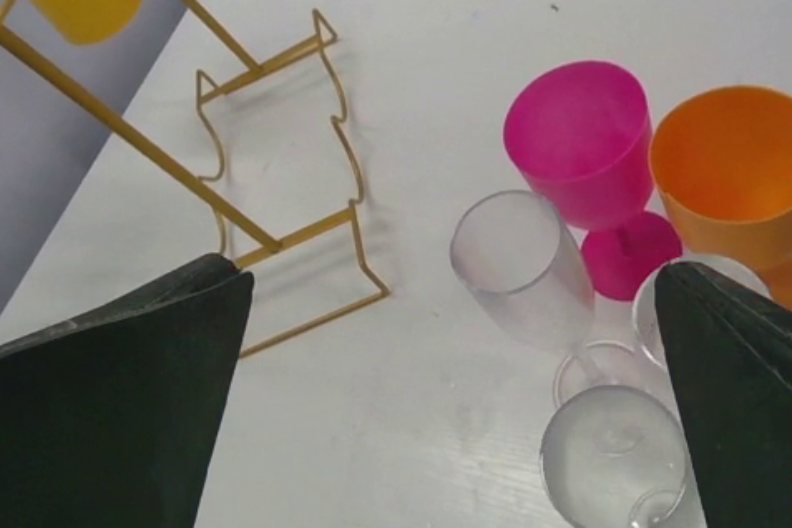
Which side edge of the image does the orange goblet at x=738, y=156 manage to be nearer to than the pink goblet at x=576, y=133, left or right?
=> right
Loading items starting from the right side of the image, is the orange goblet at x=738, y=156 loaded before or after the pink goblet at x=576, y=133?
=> before
